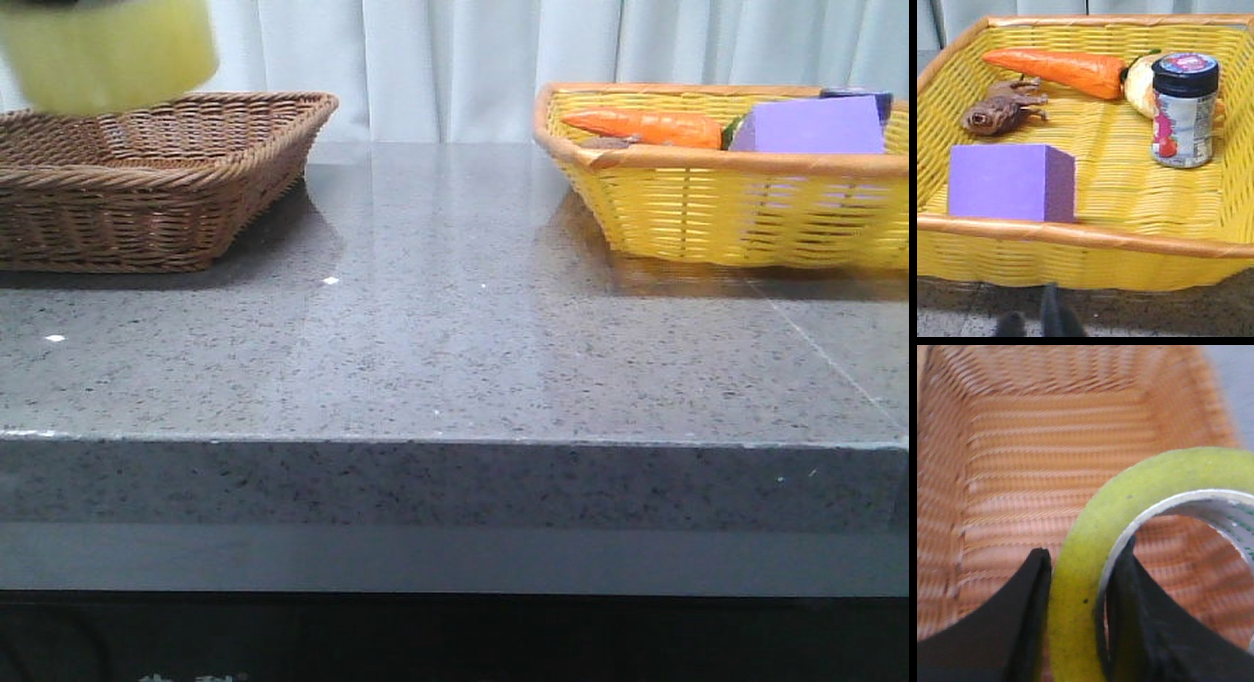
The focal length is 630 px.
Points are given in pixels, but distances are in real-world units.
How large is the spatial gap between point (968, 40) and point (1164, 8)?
27.2 cm

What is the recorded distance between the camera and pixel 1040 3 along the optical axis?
782 mm

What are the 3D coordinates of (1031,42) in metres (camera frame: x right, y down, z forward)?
(-0.055, -0.129, 0.649)

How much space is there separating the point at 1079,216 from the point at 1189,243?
0.148 metres

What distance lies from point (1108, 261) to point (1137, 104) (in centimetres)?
25.8

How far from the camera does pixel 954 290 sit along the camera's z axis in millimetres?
390

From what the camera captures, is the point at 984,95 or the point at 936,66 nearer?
the point at 936,66

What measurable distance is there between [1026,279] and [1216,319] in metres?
0.110

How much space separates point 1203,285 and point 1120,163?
17.3 centimetres

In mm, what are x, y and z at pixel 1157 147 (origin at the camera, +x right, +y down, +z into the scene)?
(56, -16, 502)

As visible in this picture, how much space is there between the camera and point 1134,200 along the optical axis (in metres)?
0.466

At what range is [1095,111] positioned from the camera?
60.1 cm

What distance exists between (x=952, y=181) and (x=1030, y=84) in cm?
26.5

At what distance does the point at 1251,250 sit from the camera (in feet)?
1.010

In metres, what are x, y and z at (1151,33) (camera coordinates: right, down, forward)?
(0.064, -0.132, 0.636)

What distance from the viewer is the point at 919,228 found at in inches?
12.75

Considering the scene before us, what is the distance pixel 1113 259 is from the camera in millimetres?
326

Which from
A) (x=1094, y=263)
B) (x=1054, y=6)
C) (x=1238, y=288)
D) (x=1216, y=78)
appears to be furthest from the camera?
(x=1054, y=6)

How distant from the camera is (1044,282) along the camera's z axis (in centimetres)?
36.3

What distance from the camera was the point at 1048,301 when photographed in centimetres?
11.4

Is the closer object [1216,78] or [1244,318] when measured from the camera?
[1244,318]

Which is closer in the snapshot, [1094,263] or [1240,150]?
[1094,263]

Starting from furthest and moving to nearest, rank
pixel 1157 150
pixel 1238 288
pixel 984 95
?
pixel 984 95 > pixel 1157 150 > pixel 1238 288
